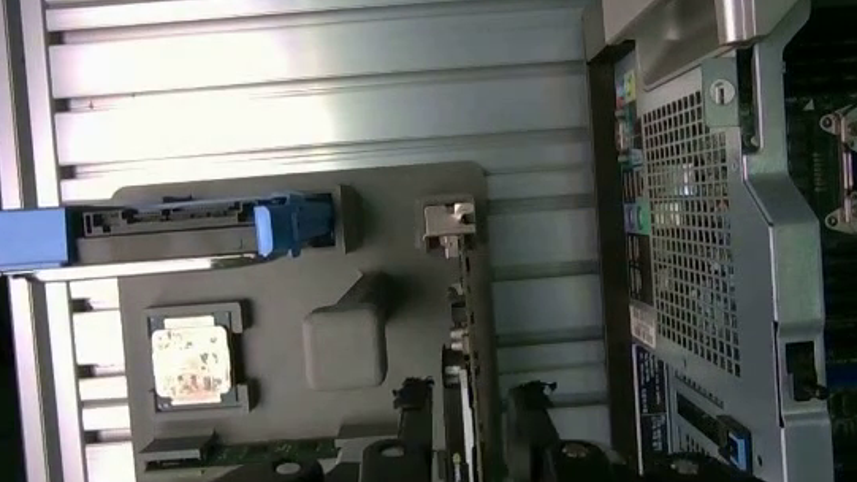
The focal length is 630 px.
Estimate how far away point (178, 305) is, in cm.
36.1
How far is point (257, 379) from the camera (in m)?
0.36
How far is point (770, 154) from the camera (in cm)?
21.7
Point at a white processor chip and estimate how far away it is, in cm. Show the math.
Location: (190, 354)
Edges: (189, 324), (194, 403)
Apparent size = √((194 - 189)² + (403 - 324)²) = 79 px
True size ≈ 4.5 cm
Distance = focal length × true size / apparent size = 630 × 4.5 / 79 = 35.9 cm
